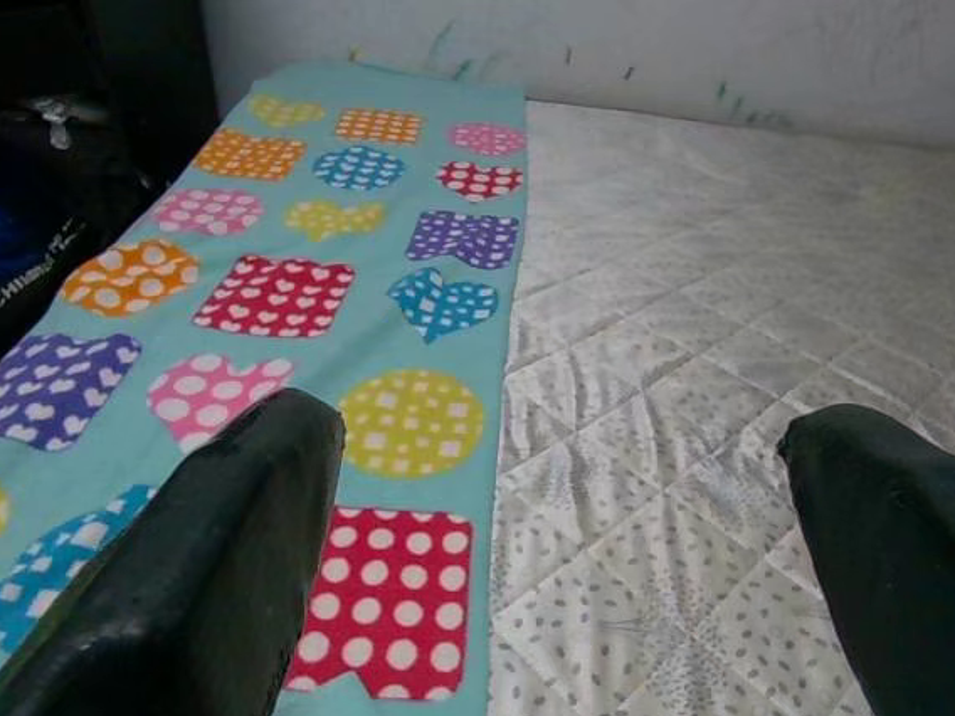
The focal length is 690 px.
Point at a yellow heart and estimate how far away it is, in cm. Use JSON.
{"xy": [320, 219], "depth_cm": 87.3}
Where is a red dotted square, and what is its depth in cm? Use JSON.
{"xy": [387, 605], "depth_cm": 47.9}
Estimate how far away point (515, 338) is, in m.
0.74
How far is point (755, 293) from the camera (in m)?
0.87
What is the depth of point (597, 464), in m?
0.61
